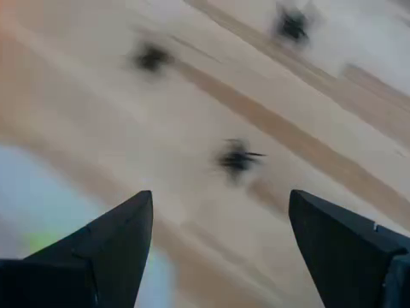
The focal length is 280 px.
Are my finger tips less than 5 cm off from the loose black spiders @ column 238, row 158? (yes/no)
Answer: no
